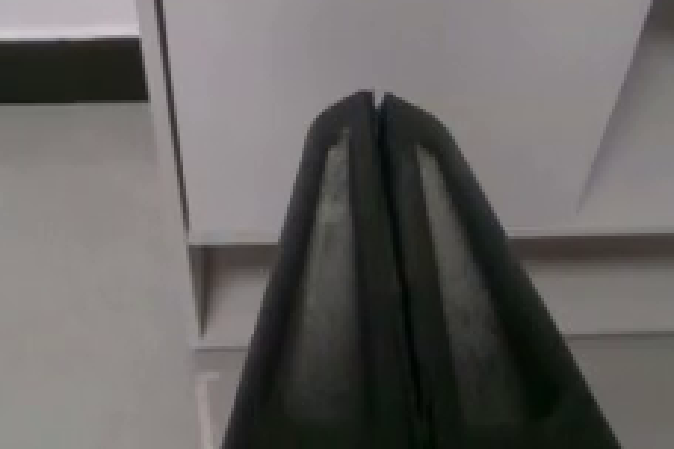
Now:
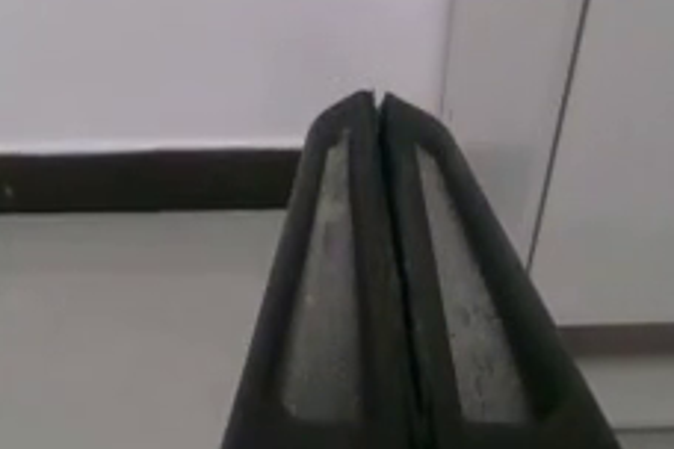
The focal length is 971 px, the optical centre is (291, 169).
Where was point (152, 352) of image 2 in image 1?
out of view
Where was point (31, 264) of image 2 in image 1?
out of view
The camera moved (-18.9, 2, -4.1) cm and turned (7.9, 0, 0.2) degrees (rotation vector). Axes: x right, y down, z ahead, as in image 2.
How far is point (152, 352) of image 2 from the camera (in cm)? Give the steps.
In image 1: out of view, so can't triangulate
Depth: about 68.3 cm
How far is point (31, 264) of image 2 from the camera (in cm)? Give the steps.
In image 1: out of view, so can't triangulate
Depth: about 73.3 cm
